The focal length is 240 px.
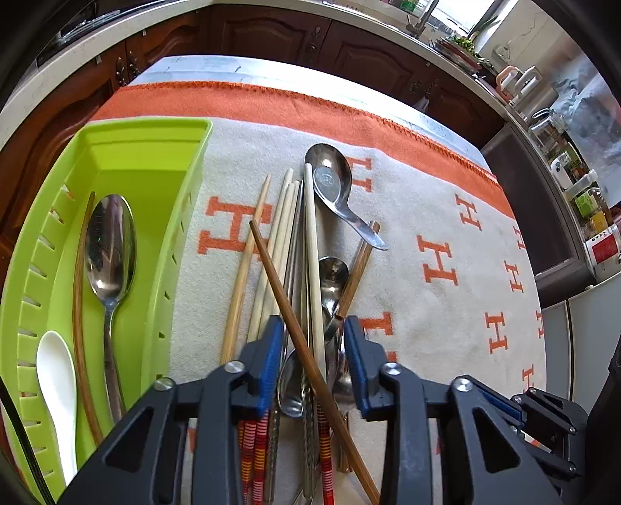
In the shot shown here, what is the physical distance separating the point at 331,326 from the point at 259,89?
267 mm

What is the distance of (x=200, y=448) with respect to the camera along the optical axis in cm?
4.4

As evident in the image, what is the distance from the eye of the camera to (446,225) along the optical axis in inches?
8.75

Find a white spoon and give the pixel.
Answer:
(54, 373)

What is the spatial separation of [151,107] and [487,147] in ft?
3.50

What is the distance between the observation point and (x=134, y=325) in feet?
0.35

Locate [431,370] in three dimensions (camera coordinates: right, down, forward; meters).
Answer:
(0.093, 0.081, 0.153)

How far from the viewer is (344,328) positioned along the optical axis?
0.11 metres

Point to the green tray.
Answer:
(186, 217)

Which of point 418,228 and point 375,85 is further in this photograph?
point 375,85

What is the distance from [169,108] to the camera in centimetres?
17.8

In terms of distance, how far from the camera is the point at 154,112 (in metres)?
0.17

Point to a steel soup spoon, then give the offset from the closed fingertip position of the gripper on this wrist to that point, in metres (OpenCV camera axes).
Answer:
(333, 186), offset (0.020, -0.097, 0.056)

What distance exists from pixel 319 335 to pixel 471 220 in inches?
9.90

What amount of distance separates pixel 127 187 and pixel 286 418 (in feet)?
0.63

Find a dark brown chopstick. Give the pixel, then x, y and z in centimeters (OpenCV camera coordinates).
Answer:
[287,303], at (-1.1, 2.1, 12.3)

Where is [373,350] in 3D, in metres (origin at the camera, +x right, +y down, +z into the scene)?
(0.026, 0.035, 0.091)

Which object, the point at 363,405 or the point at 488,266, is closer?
the point at 363,405

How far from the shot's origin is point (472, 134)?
691 mm

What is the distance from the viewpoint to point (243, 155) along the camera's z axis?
0.18 metres

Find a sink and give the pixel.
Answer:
(419, 23)

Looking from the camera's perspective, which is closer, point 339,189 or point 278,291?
point 278,291
